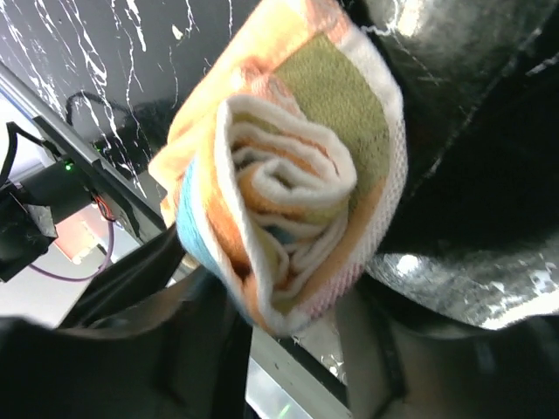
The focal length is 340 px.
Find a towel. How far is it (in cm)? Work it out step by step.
Location: (280, 168)
Endpoints: (210, 270), (377, 50)
Size in pixels = sqrt((377 - 210)^2 + (270 - 50)^2) = 276 px
True size: about 7.2 cm
Depth = focal length * true size / size in pixels = 340 * 7.2 / 276 = 8.9 cm
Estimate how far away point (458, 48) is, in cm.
7.4
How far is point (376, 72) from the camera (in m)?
0.086
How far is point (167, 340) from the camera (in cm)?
7.5
